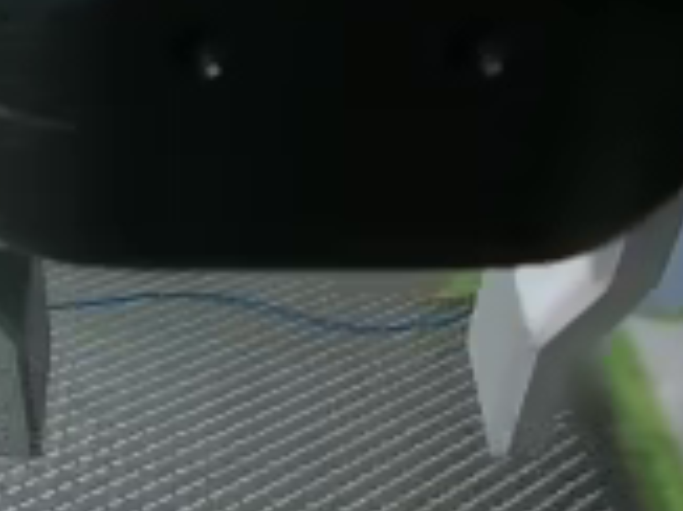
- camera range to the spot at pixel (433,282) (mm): 1076
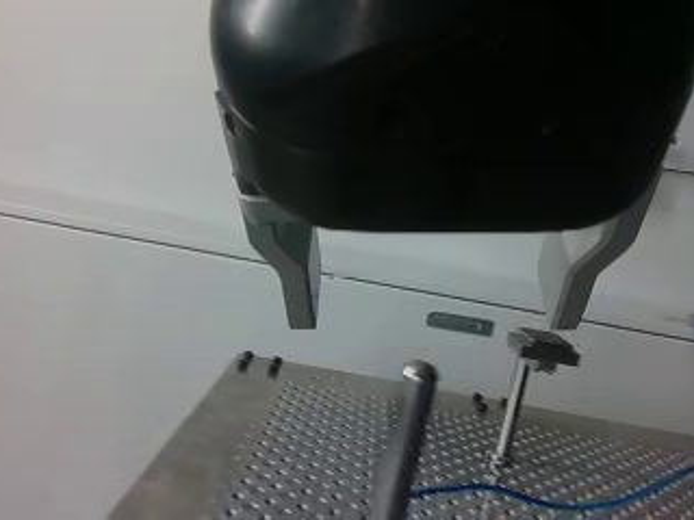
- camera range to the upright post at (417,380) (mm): 190
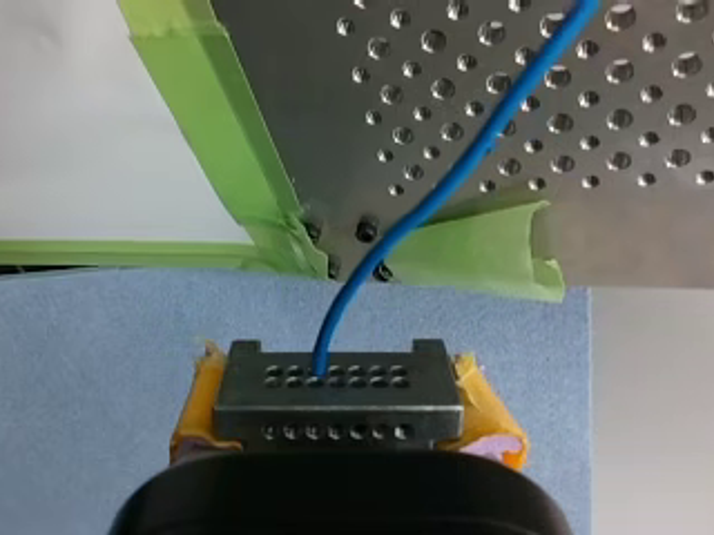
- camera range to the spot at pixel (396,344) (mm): 434
